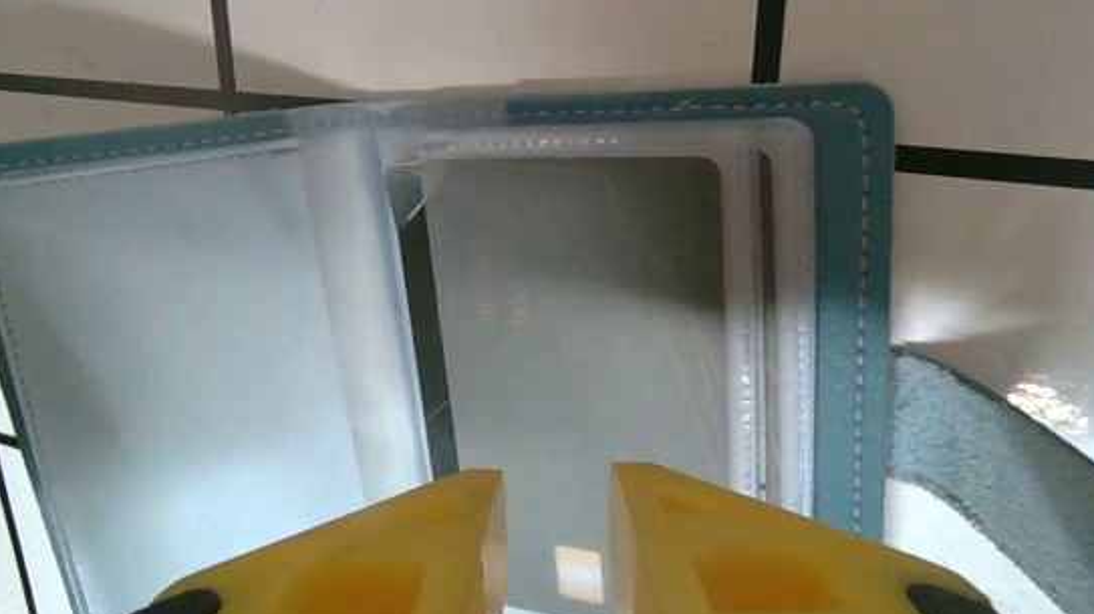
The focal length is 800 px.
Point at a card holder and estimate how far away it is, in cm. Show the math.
Pixel: (264, 319)
Edges: (4, 392), (886, 359)
Apparent size = √((886 − 4)² + (392 − 359)²) = 883 px
True size ≈ 15.0 cm
Distance = focal length × true size ÷ apparent size = 800 × 15.0 ÷ 883 = 13.6 cm
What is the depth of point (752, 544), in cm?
7.0
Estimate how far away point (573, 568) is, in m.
0.143
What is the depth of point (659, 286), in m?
0.124
